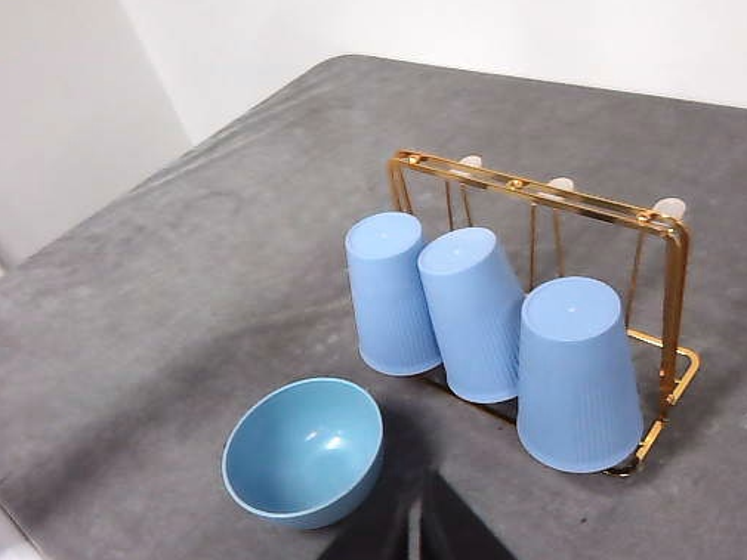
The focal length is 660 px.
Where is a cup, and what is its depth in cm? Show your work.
Position in the image: (579, 398)
Edge pixels: (580, 277), (580, 472)
Size in the image = 472 − 277 = 195 px
Actual size ≈ 12.7 cm
Depth = focal length × actual size / size in the image = 660 × 12.7 / 195 = 43.0 cm
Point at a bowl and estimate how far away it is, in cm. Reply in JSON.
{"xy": [302, 457], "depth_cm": 53.5}
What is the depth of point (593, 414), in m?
0.402
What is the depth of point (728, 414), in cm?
47.9
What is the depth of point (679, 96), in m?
0.773
